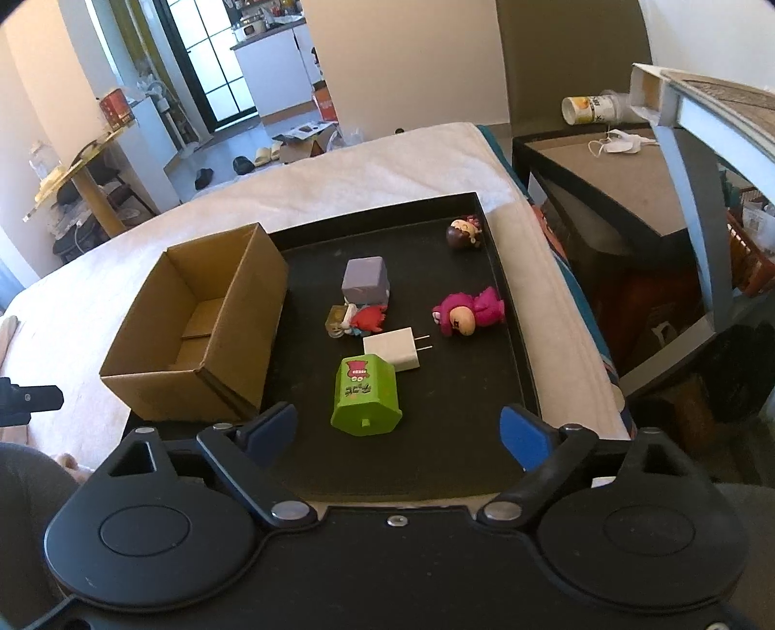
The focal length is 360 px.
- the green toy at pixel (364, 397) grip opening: 4.8 cm.
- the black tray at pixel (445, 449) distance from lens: 27.2 cm.
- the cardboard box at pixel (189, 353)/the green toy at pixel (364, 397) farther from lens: The cardboard box.
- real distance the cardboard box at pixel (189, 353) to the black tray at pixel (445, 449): 32.0 cm.
